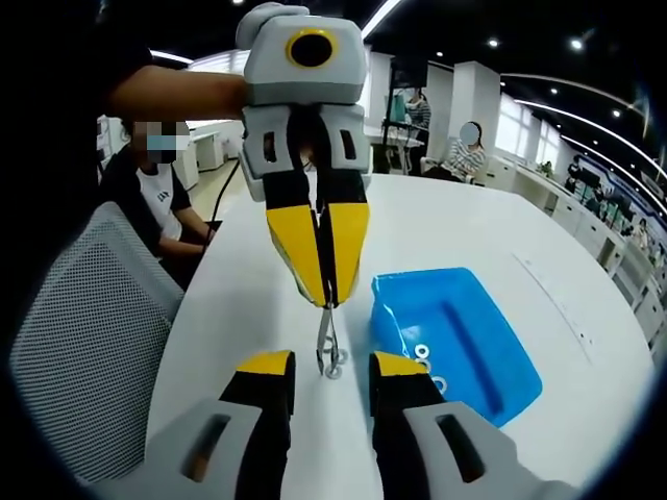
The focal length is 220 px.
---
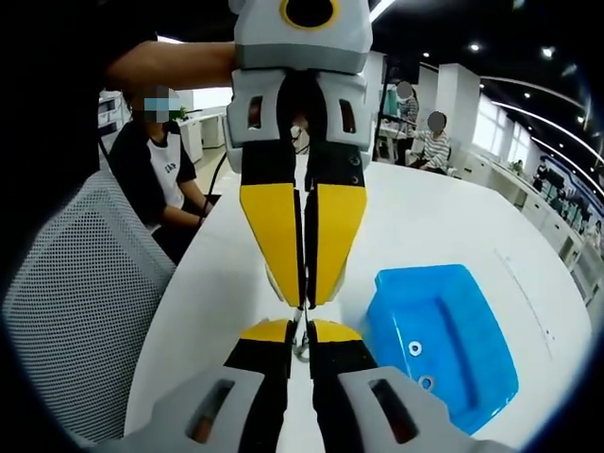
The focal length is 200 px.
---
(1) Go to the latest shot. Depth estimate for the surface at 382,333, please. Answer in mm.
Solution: 145 millimetres
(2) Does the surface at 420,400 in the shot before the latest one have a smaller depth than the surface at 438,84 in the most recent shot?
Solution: yes
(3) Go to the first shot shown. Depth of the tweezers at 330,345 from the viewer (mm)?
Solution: 200 millimetres
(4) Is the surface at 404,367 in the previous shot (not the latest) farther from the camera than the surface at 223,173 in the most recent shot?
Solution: no
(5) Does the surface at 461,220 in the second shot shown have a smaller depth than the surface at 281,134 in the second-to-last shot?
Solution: no
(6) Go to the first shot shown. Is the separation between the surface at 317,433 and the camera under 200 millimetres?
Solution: yes
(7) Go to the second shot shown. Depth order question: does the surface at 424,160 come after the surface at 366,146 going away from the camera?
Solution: yes
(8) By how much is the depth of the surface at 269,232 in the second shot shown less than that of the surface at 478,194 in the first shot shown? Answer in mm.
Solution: 578 millimetres
